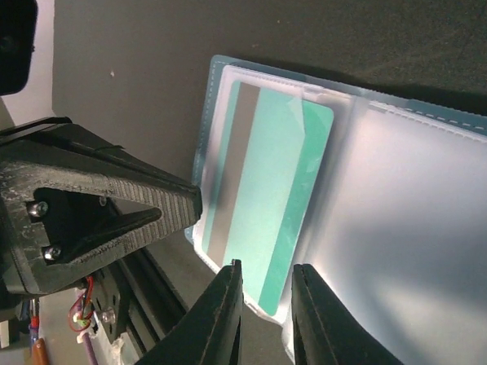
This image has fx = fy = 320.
Relative to the jaws and in their own frame, the teal card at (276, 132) is 0.003m right, 0.032m up and 0.043m forward.
